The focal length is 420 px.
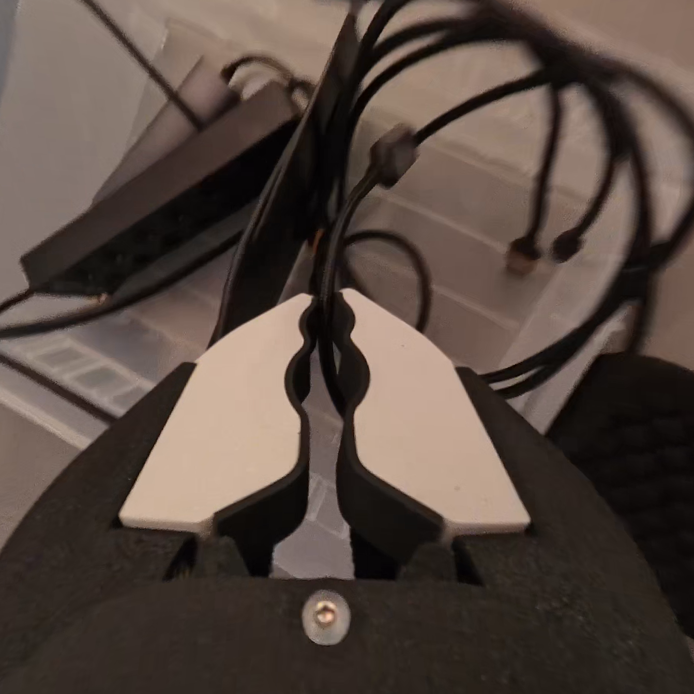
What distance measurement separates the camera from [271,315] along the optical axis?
111 millimetres

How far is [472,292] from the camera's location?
237mm

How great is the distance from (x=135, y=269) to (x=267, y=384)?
7.84 inches

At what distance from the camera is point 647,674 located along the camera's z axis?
5.2 cm

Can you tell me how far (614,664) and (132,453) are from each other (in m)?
0.074

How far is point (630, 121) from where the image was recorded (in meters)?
0.106

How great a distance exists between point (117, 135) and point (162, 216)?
0.287 ft

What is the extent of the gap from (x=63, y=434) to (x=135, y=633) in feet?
0.536

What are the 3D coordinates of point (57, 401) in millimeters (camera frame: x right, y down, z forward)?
(-133, 24, 187)

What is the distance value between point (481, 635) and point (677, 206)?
0.517 ft

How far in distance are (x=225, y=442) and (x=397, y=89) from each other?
0.712 ft

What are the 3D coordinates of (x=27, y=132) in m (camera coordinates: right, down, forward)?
(-0.159, -0.107, 0.194)

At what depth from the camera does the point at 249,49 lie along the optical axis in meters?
0.225

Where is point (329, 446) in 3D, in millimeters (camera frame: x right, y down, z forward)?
(-12, 60, 265)

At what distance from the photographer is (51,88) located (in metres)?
0.194

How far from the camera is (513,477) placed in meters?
0.073

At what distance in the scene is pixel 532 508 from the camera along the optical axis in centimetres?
6.9

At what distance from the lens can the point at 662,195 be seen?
5.72 inches
